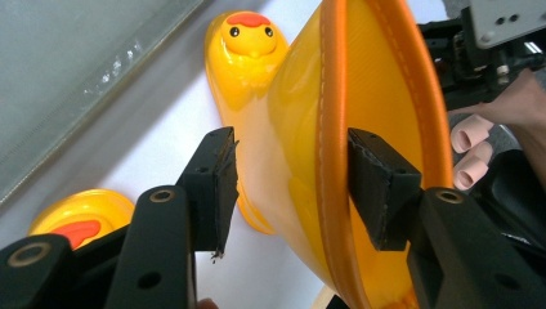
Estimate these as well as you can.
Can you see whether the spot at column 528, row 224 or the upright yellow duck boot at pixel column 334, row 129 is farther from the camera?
spot at column 528, row 224

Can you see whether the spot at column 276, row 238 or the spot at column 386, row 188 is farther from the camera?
spot at column 276, row 238

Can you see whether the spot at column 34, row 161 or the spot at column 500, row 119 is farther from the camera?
spot at column 500, row 119

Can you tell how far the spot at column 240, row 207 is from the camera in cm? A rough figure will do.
26

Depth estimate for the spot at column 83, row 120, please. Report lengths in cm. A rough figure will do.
24

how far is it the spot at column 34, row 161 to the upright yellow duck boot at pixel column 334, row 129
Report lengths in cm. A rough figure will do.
26

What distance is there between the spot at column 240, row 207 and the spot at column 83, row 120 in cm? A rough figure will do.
16

